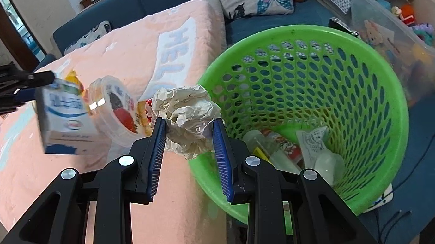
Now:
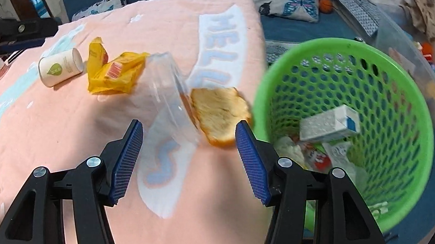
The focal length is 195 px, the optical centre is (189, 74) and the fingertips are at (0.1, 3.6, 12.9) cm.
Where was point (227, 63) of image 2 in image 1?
[175, 74]
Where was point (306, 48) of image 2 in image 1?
[246, 43]
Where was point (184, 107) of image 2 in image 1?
[122, 124]
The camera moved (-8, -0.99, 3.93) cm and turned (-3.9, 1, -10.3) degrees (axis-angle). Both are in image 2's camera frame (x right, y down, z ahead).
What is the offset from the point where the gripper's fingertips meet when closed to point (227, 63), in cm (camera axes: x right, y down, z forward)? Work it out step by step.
In image 1: (175, 74)
Lens distortion: small
With the camera's turn undone = (175, 74) rotated by (3.9, -1, 10.3) degrees = (173, 58)
Parallax in x = 173 - 227 = -54 px
Pixels from centre = 173 - 189 = -16 px
Depth = (focal length * move right - pixels from centre * move ahead) / parallax = (195 * (-8) - (-16) * 3.93) / (-54) = (-1560 - (-62.88)) / (-54) = -1497.12 / (-54) = 27.7 cm
Right of the camera = (x - centre x) * depth / focal length = (227 - 189) * 27.7 / 195 = 5.4 cm
Down from the camera = (y - centre y) * depth / focal length = (63 - 74) * 27.7 / 195 = -1.6 cm
Offset = (right, down, depth) - fingertips = (5.4, -1.6, 27.7) - (0.1, 3.6, 12.9) = (5.3, -5.2, 14.8) cm
If I closed now, would that point be between the fingertips? no
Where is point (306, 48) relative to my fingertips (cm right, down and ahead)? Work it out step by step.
In image 1: (246, 43)
Lens distortion: too large to triangulate
Depth ~ 23.7 cm
Right of the camera ~ 16.5 cm
Down from the camera ~ -3.6 cm
Offset = (right, down, depth) - fingertips = (16.5, -3.6, 23.7) - (0.1, 3.6, 12.9) = (16.4, -7.2, 10.8) cm
If I closed now, would that point be between the fingertips? no
